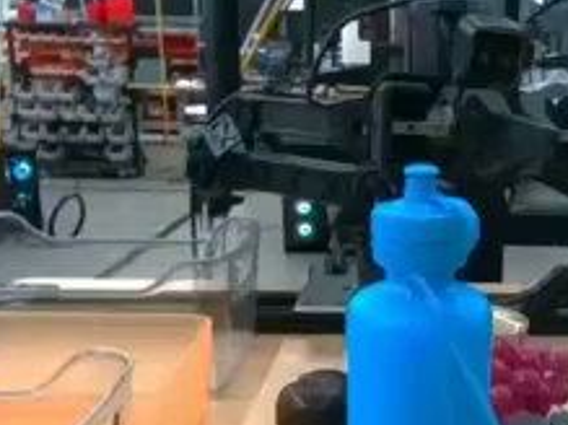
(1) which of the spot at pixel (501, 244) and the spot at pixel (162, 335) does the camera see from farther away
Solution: Probably the spot at pixel (501, 244).
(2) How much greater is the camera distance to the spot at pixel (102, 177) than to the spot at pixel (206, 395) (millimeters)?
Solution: The gap is 4813 millimetres.
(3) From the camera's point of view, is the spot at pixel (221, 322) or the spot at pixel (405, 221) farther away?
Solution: The spot at pixel (221, 322) is deeper.
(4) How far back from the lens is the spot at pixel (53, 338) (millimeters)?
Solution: About 638 millimetres.
